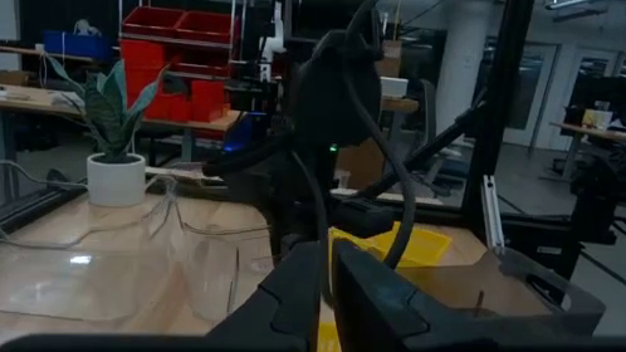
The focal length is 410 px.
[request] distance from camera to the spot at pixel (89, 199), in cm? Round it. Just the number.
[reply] 70
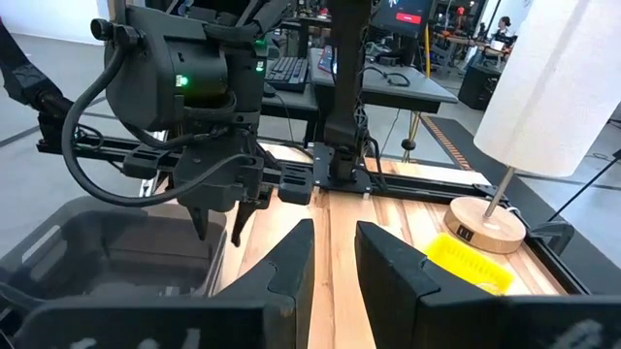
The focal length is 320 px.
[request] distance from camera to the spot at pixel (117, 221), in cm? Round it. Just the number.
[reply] 44
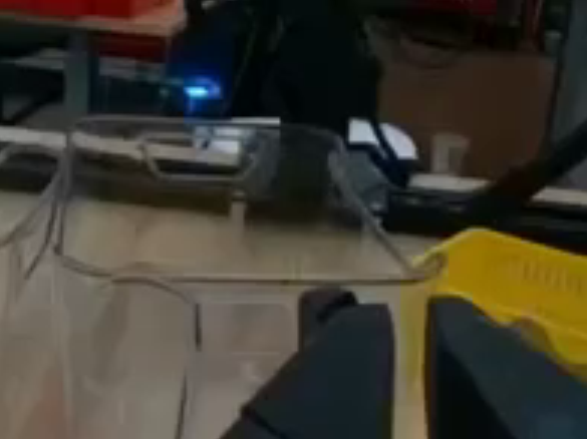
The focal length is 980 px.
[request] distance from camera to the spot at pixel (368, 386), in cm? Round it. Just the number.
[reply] 8
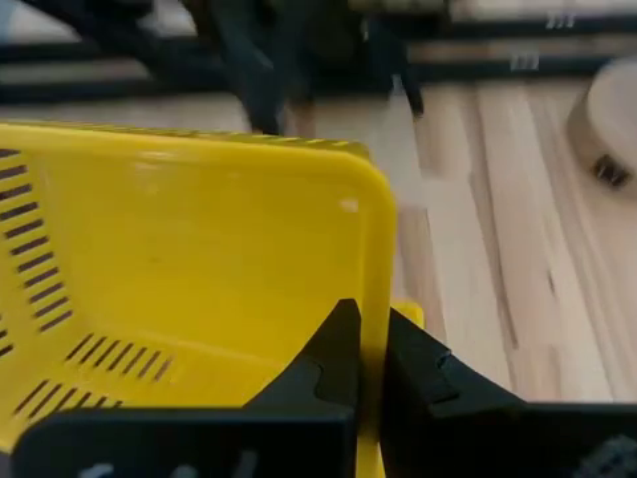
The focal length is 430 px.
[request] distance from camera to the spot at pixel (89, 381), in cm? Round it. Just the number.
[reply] 17
